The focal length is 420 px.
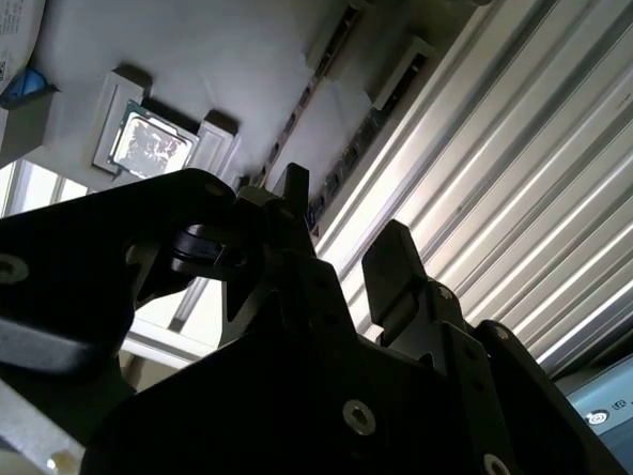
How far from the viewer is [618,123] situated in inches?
8.99

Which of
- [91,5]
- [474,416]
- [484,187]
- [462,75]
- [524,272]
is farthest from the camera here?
[524,272]

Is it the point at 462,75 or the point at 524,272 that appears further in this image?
the point at 524,272

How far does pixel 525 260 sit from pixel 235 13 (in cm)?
22.9

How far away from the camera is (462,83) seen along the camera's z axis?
0.714ft

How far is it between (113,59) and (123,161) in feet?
0.16

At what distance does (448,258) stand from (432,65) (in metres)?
0.13

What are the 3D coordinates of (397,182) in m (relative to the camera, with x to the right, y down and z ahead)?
(0.047, -0.032, 0.247)

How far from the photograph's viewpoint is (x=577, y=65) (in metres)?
0.21

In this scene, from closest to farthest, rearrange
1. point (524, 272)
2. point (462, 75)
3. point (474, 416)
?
point (474, 416), point (462, 75), point (524, 272)

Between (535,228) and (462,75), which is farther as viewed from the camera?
(535,228)

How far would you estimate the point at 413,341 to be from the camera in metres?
0.11

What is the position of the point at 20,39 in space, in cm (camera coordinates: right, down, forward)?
(-12.8, -8.6, 18.1)

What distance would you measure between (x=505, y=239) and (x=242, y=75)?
18.8 cm

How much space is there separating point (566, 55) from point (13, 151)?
0.907 ft

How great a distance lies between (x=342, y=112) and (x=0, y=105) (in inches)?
6.06

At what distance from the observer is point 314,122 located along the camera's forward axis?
220mm

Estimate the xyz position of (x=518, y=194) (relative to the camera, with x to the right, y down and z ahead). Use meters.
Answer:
(0.122, -0.026, 0.251)

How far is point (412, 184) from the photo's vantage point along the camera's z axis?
24.8 cm

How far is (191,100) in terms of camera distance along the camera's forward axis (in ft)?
0.70

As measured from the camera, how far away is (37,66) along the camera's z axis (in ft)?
0.67

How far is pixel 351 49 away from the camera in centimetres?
20.1
